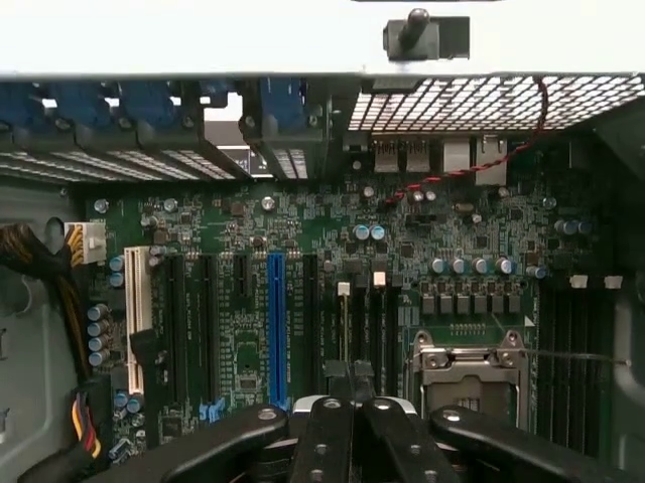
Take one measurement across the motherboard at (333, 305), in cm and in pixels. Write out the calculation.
Real size ≈ 27.7 cm
Endpoints: (89, 324), (544, 289)
Size in pixels = √((544 - 89)² + (324 - 289)²) = 456 px
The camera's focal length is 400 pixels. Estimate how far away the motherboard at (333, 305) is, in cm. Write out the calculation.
Depth = focal length · real size / size in pixels = 400 · 27.7 / 456 = 24.3 cm
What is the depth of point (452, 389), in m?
0.244
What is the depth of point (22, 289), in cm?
19.3
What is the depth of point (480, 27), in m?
0.089
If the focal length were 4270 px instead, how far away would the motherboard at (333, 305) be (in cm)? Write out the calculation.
Depth = focal length · real size / size in pixels = 4270 · 27.7 / 456 = 259.4 cm
